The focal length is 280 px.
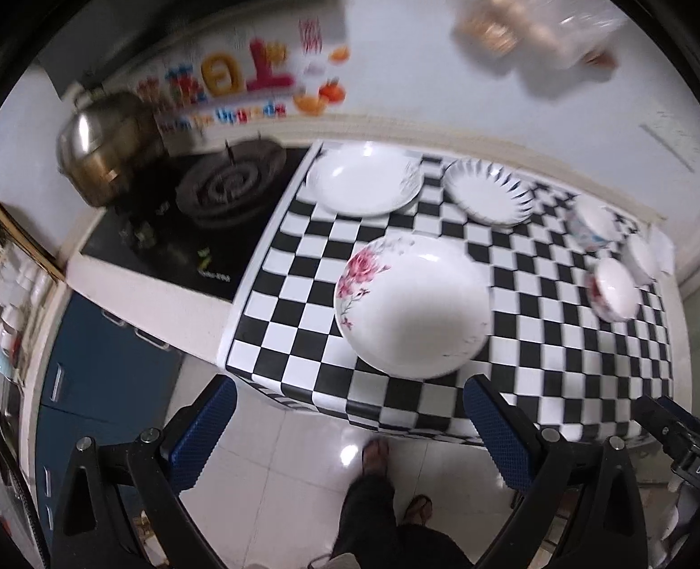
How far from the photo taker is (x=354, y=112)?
572 millimetres

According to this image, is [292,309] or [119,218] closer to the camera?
[292,309]

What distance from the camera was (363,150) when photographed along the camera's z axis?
0.55m

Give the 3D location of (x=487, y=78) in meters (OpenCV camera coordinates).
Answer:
(0.278, -0.425, 0.393)

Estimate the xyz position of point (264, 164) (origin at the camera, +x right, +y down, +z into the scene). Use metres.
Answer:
(-0.180, -0.255, 0.524)

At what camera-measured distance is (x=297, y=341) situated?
1.190 feet

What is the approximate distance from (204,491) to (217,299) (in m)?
1.13

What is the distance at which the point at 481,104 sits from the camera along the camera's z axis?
1.485 ft

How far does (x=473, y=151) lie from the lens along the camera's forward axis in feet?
1.81

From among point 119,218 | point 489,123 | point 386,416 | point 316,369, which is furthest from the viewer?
point 119,218

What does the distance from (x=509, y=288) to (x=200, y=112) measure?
2.993 ft

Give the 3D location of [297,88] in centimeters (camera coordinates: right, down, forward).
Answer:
(-12.6, -47.5, 53.3)

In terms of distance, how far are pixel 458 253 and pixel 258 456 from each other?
1101mm

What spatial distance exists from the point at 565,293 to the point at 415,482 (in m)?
0.91

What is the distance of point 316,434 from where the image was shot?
990 mm

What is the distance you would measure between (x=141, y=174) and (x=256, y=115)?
34.4 centimetres

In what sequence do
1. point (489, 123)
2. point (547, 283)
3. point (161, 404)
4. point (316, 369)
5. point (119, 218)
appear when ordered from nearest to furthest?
point (316, 369) → point (547, 283) → point (489, 123) → point (119, 218) → point (161, 404)

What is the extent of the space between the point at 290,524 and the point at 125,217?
1256 mm

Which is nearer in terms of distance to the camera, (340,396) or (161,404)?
(340,396)

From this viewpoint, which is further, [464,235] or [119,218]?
[119,218]

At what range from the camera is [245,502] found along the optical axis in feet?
2.78

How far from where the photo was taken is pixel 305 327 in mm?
372

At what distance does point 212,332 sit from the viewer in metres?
0.38
